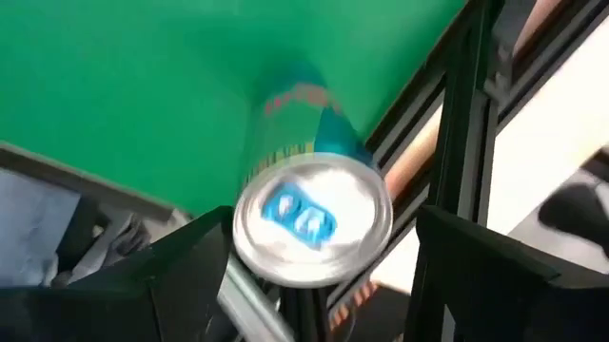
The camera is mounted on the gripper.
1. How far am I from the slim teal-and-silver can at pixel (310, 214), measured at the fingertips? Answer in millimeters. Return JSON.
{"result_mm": 12}
